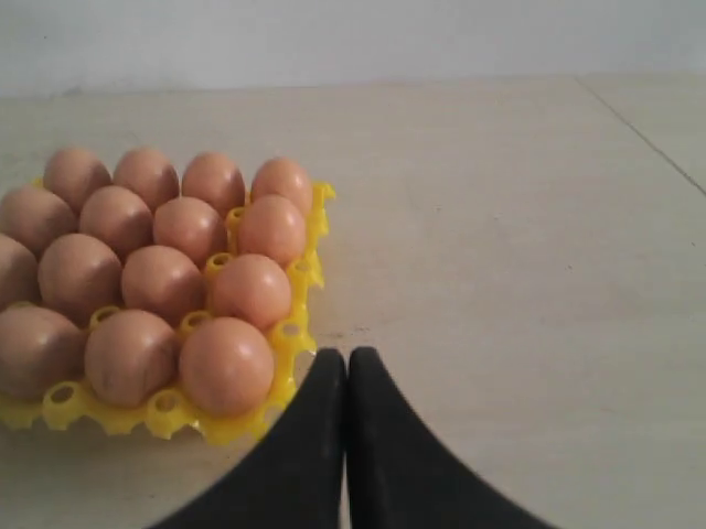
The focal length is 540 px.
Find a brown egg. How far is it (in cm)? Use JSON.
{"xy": [226, 360], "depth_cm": 25.0}
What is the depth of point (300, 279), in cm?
32.2
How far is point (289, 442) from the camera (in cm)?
8.0
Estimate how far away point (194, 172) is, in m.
0.367
